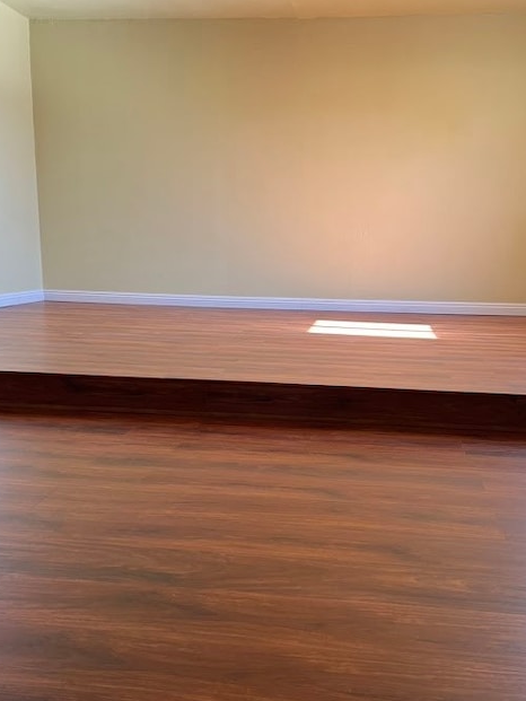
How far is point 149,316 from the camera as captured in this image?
200 inches

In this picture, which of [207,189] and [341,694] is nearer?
[341,694]

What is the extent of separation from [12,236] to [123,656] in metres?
5.29

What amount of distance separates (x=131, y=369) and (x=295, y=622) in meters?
1.93

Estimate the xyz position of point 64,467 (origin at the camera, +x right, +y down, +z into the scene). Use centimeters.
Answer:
(-65, 39, 211)

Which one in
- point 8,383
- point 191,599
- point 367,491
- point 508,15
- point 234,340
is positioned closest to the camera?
point 191,599

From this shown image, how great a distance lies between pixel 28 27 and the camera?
19.4ft

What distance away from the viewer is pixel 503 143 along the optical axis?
5.35 metres

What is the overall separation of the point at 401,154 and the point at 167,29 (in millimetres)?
2290

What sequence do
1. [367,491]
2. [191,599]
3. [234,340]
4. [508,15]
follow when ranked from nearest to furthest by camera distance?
[191,599]
[367,491]
[234,340]
[508,15]

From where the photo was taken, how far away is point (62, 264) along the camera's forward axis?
20.2 ft

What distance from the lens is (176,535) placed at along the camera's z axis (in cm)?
159

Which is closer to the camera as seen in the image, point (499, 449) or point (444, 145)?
point (499, 449)

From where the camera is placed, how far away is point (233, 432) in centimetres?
252

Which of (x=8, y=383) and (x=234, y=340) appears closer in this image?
(x=8, y=383)

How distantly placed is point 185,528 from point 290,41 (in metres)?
5.00

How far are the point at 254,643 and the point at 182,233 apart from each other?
5.09m

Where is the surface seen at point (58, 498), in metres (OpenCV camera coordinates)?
(-0.59, 0.43, 1.84)

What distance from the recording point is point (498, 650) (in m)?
1.10

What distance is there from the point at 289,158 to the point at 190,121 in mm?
945

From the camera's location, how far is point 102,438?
2435 mm

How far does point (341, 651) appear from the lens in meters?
1.10

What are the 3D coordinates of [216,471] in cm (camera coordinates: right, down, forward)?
(-15, 40, 207)
